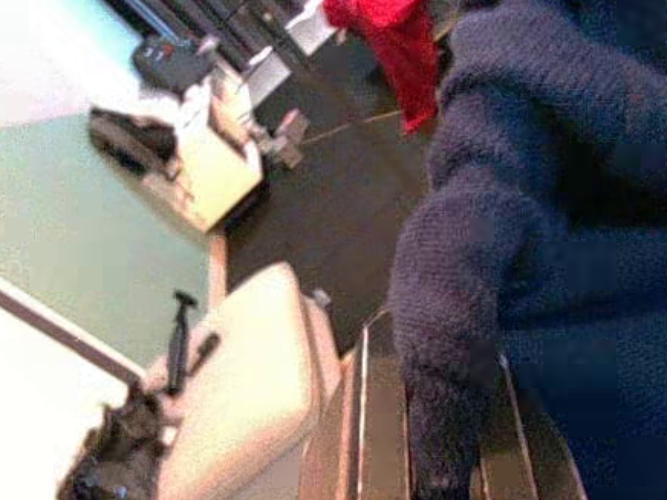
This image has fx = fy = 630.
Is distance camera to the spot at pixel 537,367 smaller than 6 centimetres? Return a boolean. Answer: False
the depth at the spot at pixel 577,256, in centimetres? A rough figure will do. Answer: About 9 centimetres
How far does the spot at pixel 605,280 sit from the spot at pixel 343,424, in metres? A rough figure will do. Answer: About 0.05 metres
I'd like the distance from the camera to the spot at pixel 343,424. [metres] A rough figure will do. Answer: About 0.07 metres
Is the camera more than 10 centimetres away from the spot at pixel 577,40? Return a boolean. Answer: False
